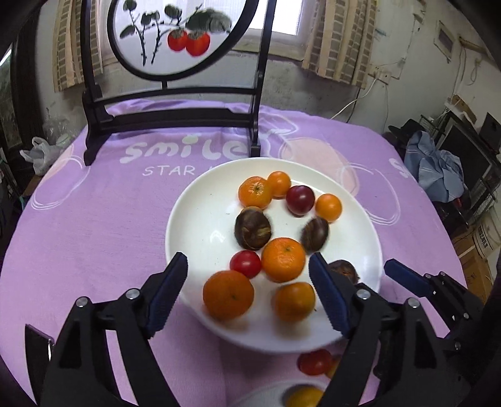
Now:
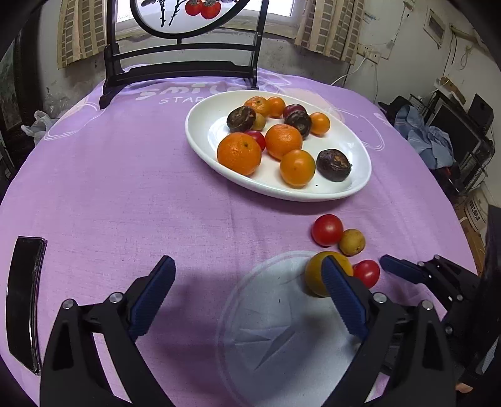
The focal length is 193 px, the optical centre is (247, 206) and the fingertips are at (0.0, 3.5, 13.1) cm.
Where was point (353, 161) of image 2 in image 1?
[363, 267]
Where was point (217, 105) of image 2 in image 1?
[208, 188]
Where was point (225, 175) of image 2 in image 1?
[214, 332]
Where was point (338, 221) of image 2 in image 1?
[328, 359]
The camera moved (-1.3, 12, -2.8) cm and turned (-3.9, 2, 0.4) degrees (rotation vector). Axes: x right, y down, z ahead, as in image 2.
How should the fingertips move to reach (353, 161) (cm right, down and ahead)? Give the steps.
Same point in image 1: (363, 267)
Lens distortion: too large to triangulate
Depth by eye ≈ 24.4 cm
Right of the camera ≈ 15.4 cm
Down from the camera ≈ -6.5 cm
From the fingertips = (right, down, depth) - fingertips = (15.4, -6.5, 24.4) - (0.0, 3.5, 13.1) = (15.4, -10.0, 11.3) cm
Would the fingertips close on that exact spot? no
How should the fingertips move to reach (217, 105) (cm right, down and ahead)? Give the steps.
Same point in image 1: (208, 188)
Lens distortion: too large to triangulate
Depth by eye ≈ 26.9 cm
Right of the camera ≈ -4.6 cm
Down from the camera ≈ -15.6 cm
From the fingertips = (right, down, depth) - fingertips = (-4.6, -15.6, 26.9) - (0.0, 3.5, 13.1) = (-4.6, -19.1, 13.8) cm
Would the fingertips close on that exact spot? no
